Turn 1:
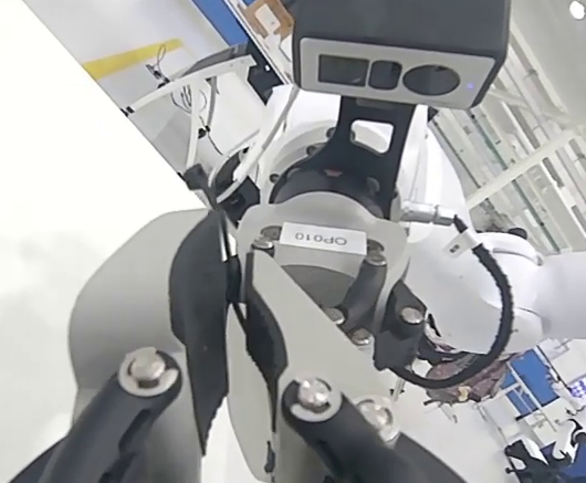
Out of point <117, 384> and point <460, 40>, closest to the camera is point <117, 384>.
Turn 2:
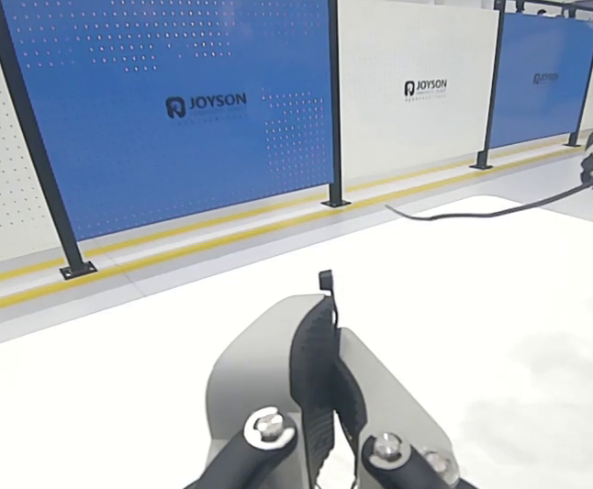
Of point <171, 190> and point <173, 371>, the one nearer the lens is point <173, 371>.
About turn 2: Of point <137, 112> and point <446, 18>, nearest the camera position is point <137, 112>.
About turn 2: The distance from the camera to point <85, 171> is 199.8 cm.
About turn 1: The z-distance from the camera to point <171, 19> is 419.4 cm.
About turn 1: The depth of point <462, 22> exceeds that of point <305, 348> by 6.7 cm.
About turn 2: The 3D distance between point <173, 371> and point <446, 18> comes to 303.8 cm.
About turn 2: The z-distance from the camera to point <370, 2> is 255.5 cm.
